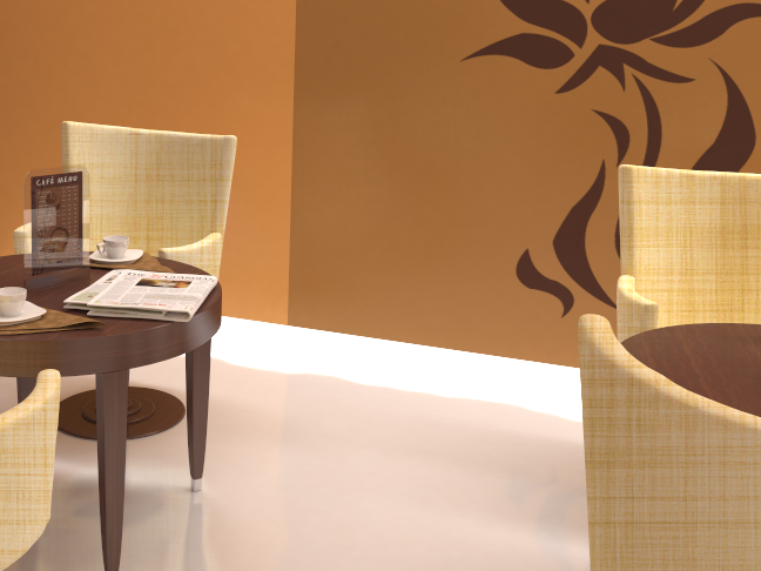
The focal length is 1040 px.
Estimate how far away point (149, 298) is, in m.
2.798
